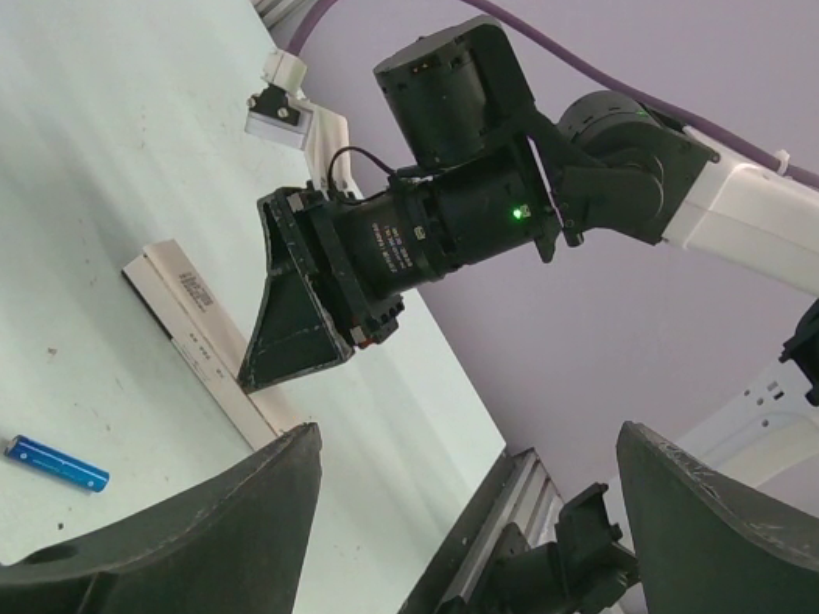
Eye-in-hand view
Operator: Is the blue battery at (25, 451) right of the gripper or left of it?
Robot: Left, that's it.
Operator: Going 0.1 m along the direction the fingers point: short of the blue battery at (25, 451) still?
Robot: no
